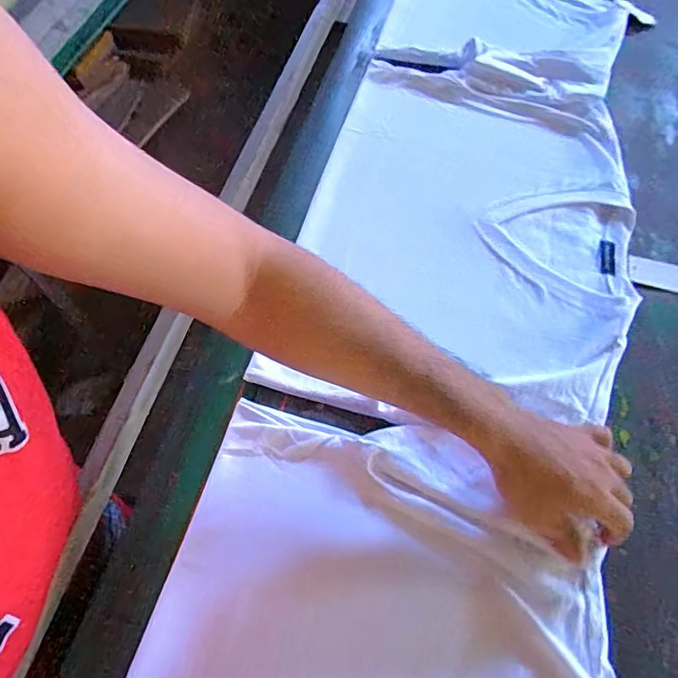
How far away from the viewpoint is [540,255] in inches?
24.24

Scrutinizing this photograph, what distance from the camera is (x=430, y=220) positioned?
2.146 feet

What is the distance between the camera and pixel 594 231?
63.2 centimetres

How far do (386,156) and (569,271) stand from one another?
28.3 cm

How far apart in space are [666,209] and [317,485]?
54.7 centimetres

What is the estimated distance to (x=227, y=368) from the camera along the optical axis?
547mm

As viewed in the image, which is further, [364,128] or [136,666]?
[364,128]

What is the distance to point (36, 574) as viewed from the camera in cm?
37.4

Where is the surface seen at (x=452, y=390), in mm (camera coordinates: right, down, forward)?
(88, 40, 408)

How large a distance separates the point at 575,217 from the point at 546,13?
1.550ft

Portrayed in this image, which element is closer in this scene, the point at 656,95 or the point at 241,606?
the point at 241,606

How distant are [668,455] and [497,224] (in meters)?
0.312

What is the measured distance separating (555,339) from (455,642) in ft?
1.032

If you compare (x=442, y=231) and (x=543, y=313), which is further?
(x=442, y=231)

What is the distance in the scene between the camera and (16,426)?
292mm

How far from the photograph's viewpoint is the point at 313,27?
2.849 ft

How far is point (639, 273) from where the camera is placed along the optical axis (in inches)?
23.95

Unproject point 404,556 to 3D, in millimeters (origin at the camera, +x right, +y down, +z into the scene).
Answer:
(58, 192, 463)

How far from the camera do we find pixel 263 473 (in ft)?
1.630

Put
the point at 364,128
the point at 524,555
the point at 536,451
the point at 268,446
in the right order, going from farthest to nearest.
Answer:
the point at 364,128 > the point at 268,446 > the point at 524,555 > the point at 536,451

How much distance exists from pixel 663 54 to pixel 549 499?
75.4cm

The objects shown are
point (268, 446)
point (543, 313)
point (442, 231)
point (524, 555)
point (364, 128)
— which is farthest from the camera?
point (364, 128)

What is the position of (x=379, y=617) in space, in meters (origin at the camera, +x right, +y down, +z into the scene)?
(0.035, 0.235, 0.442)
